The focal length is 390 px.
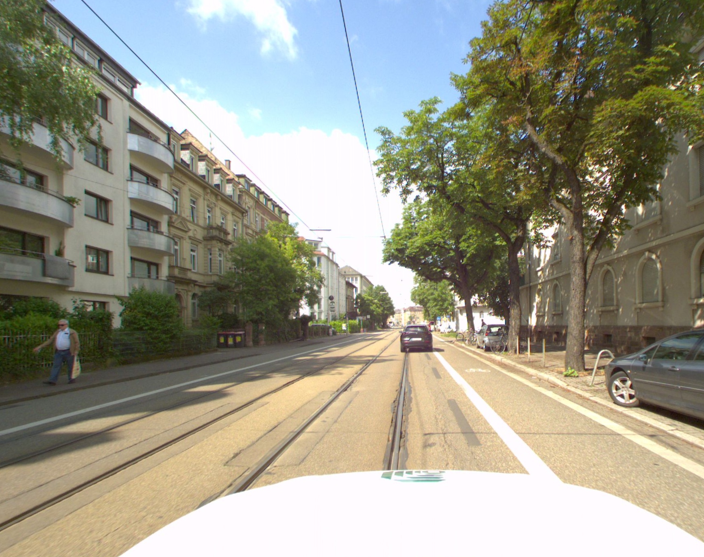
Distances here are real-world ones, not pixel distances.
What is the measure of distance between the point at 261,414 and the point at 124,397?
437 cm

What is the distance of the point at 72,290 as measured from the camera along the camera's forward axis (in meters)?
22.0

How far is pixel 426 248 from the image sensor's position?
29286mm

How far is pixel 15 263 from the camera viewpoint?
18.2m

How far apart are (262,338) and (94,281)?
1122 centimetres

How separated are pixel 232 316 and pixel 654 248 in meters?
29.7

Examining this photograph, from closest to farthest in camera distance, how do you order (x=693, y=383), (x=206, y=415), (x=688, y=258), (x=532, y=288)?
(x=693, y=383) < (x=206, y=415) < (x=688, y=258) < (x=532, y=288)

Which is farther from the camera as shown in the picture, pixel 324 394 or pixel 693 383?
pixel 324 394

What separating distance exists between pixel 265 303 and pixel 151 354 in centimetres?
1332

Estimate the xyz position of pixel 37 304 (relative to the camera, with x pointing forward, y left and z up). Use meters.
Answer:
(17.95, 12.46, -1.19)

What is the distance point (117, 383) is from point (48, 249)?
12.6 meters

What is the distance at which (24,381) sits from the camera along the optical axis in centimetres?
1254

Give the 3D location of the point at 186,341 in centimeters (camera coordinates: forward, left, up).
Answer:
(2153, 833, -332)

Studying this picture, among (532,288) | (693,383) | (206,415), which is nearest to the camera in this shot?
(693,383)

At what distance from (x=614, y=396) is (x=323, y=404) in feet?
18.1

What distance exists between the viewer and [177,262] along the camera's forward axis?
3219cm

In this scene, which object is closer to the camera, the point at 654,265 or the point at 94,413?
the point at 94,413

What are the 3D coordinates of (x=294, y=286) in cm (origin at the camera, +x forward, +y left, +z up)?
(3304, 441, -76)

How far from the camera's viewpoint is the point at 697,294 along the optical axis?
35.0ft

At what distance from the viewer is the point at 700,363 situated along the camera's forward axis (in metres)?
4.73

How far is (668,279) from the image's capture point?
12.1 m

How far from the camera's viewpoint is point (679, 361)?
17.0 ft

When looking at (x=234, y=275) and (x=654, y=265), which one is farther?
(x=234, y=275)
